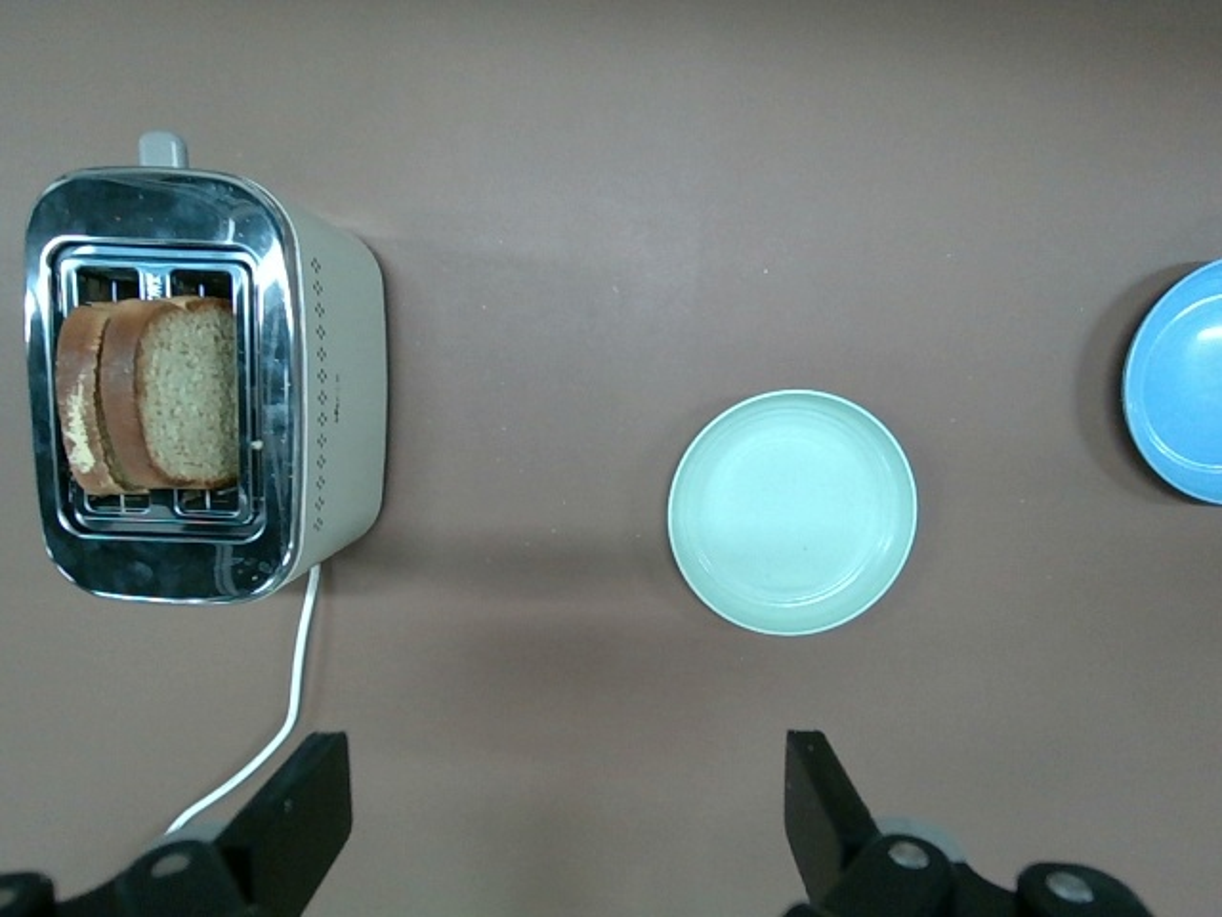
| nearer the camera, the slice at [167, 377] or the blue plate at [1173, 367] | slice |
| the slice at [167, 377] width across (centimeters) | 8 |
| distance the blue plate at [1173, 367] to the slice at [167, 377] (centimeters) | 71 |
